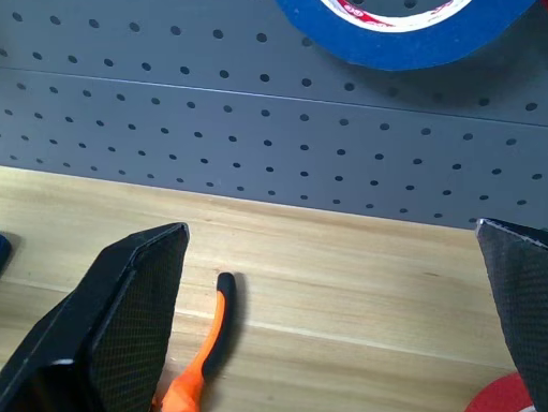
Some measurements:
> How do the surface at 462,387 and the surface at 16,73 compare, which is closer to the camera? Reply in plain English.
That would be the surface at 462,387.
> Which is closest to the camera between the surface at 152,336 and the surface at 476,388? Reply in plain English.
Pretty sure it's the surface at 152,336.
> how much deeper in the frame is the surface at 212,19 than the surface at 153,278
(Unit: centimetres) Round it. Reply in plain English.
Depth difference is 16 cm.
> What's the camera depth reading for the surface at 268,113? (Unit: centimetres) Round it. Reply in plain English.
Close to 30 cm.
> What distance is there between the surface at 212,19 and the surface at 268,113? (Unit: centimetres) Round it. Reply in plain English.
Somewhere around 7 cm.
